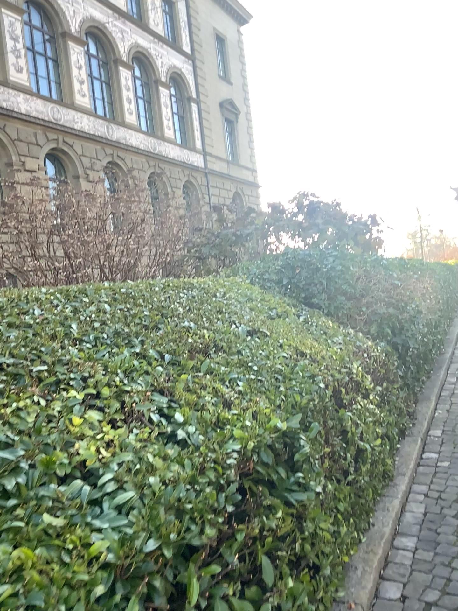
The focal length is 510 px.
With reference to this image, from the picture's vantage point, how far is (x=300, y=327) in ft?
11.3

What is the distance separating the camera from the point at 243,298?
12.0 feet

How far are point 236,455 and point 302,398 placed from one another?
0.66m

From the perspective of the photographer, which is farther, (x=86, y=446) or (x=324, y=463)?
(x=324, y=463)

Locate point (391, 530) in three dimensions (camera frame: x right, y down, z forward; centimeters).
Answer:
(93, 132, 290)

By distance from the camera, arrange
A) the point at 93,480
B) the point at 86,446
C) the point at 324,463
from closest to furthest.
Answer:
1. the point at 93,480
2. the point at 86,446
3. the point at 324,463

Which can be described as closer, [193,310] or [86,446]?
[86,446]

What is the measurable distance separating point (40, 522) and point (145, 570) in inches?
11.6

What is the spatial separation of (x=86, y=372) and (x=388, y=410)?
2.57 metres

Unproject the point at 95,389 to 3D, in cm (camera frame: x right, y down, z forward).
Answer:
(-49, 33, 187)

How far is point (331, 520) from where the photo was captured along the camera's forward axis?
2572mm

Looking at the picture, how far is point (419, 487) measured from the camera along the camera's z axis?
3420 mm

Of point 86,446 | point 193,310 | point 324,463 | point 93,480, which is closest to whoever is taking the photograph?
point 93,480

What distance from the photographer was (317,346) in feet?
10.6

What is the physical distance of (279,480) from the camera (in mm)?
2041

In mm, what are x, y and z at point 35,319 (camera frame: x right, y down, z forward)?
(-871, 95, 2295)

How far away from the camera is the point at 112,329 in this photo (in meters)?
2.46

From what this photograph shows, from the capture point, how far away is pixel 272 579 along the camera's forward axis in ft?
5.81

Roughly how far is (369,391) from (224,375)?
4.82 ft

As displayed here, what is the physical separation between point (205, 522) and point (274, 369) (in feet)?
3.66

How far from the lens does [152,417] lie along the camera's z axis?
70.2 inches

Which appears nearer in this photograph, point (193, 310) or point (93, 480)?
point (93, 480)

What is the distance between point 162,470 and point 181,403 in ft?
1.53
